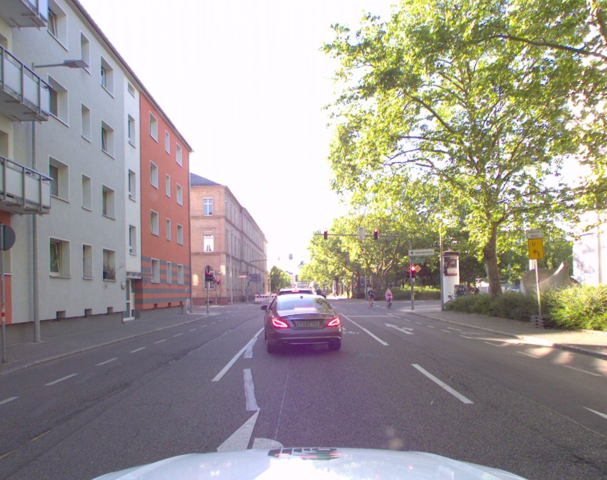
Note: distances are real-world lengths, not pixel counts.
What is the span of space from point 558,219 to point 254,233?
195ft

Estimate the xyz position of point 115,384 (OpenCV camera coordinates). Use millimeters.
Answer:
(-3330, 2510, 7116)

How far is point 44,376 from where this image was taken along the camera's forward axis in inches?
312

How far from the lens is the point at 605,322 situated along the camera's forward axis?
12.1m

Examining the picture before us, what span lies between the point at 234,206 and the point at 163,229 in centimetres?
3041

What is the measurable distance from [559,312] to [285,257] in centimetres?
3948

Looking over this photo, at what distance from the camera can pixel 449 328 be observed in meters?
16.3

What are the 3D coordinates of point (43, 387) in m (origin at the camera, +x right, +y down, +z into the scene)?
(-4.54, 2.53, 7.00)

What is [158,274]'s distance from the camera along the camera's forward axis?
81.2ft

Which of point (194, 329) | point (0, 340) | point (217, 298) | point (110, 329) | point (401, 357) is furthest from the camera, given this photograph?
point (217, 298)

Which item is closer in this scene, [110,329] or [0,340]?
[0,340]

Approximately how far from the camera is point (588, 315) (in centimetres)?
1296

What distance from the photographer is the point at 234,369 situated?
8002 millimetres

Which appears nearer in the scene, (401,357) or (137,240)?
(401,357)

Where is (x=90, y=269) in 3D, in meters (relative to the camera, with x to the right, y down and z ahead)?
(-8.65, 1.22, 16.84)

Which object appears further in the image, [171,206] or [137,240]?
[171,206]

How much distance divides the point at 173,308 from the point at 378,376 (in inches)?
897

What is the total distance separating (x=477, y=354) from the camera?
957 cm

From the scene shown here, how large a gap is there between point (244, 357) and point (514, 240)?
22.5 m

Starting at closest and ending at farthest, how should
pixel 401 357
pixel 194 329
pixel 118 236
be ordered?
pixel 401 357 → pixel 194 329 → pixel 118 236

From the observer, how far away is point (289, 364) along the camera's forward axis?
8.49 meters

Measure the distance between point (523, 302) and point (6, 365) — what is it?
17177mm

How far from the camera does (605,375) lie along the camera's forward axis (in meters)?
7.25
